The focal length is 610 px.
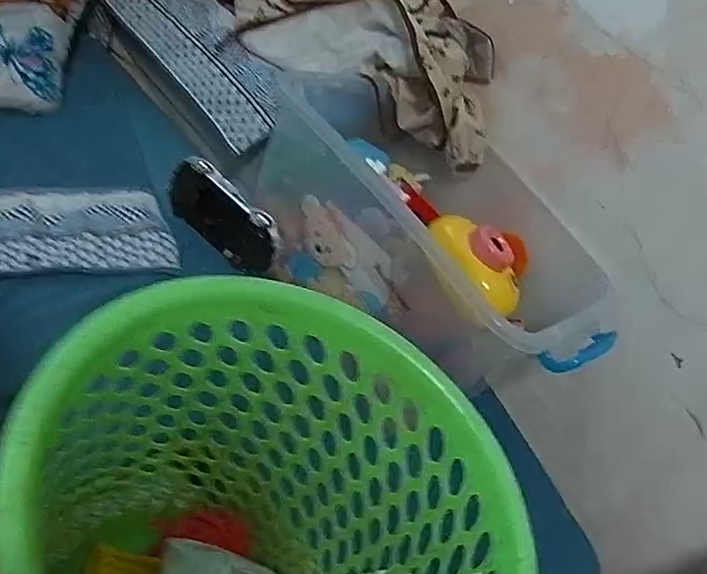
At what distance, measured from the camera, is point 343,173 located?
67.7cm

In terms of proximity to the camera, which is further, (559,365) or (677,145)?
(677,145)

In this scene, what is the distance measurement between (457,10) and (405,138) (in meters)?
0.227

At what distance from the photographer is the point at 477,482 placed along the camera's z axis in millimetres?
332

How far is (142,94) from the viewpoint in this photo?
103.3 cm

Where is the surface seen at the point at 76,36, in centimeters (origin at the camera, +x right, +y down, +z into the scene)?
(-49.7, -51.4, 102.2)

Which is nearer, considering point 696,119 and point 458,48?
point 696,119

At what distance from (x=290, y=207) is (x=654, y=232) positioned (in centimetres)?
47.8

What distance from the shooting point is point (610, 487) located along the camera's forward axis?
810 millimetres

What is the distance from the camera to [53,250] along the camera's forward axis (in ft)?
2.202

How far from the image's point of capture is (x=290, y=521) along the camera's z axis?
0.425m

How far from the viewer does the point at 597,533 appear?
2.703 ft

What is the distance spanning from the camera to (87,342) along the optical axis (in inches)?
9.57

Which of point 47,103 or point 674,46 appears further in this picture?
point 47,103

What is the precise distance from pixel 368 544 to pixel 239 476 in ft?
0.351

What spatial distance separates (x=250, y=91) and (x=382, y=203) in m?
0.361

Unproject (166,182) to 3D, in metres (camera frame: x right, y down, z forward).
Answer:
(-0.271, -0.164, 0.873)
